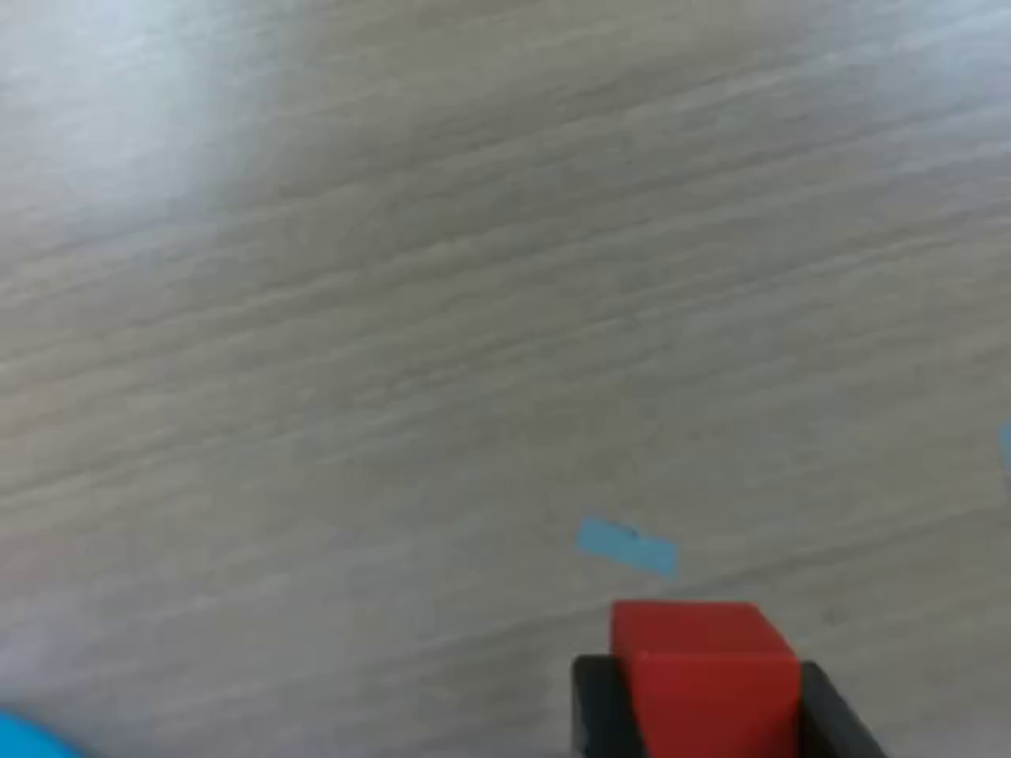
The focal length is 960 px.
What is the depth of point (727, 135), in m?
0.20
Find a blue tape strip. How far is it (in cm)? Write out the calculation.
Location: (629, 545)
Edge pixels: (580, 530), (676, 560)
Apparent size = √((676 − 580)² + (560 − 530)²) = 101 px
Actual size ≈ 2.3 cm
Distance = focal length × actual size ÷ apparent size = 960 × 2.3 ÷ 101 = 21.9 cm
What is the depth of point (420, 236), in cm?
20.4
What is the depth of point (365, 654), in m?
0.22
